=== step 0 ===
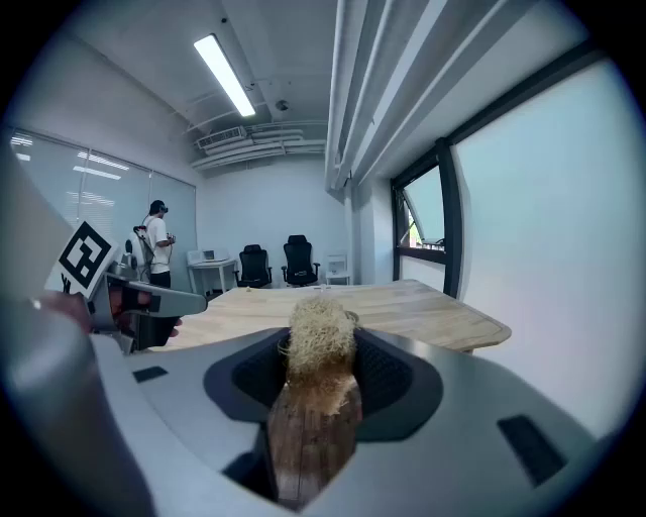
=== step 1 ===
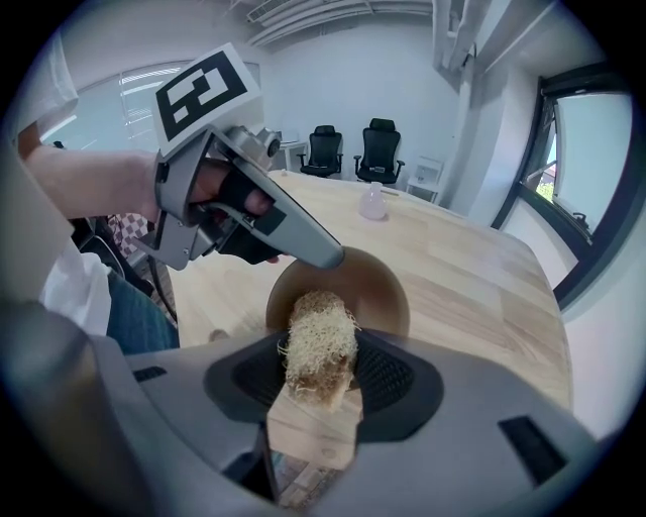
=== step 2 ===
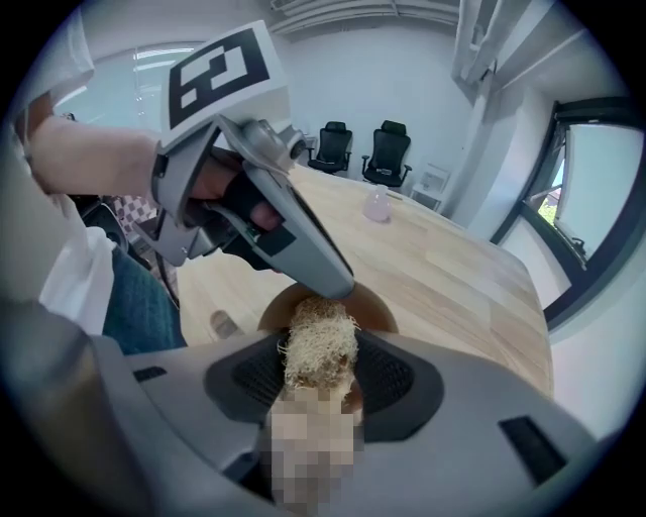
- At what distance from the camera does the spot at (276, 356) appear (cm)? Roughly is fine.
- Around 7 centimeters
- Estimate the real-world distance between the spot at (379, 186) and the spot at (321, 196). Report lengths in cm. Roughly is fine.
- Around 21 centimeters
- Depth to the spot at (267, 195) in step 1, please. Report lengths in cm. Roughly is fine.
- Around 9 centimeters
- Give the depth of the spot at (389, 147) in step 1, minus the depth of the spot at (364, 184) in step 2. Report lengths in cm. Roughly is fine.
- 111 centimeters
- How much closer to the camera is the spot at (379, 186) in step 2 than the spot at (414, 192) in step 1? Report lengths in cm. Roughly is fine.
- 143 centimeters
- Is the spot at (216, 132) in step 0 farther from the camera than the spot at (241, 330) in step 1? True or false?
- True
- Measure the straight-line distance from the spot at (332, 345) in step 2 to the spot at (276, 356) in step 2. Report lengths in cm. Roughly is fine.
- Around 3 centimeters
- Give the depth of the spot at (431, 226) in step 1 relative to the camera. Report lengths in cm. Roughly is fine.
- Around 38 centimeters
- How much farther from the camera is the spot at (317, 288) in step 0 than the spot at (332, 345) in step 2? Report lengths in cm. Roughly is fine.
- 95 centimeters
